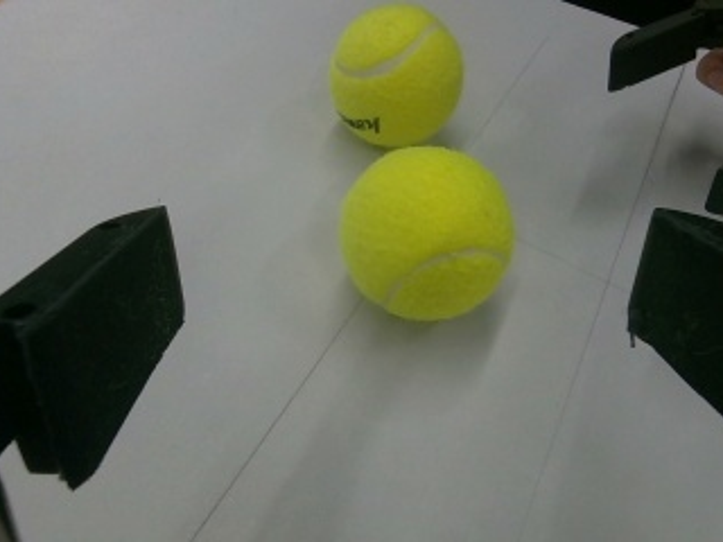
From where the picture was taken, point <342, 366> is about 7 inches away.
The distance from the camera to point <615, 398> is 8 inches.
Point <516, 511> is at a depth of 6 inches.
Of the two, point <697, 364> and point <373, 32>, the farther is point <373, 32>.
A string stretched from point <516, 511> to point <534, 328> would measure 3 inches.
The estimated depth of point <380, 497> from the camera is 6 inches.
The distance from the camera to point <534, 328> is 8 inches.
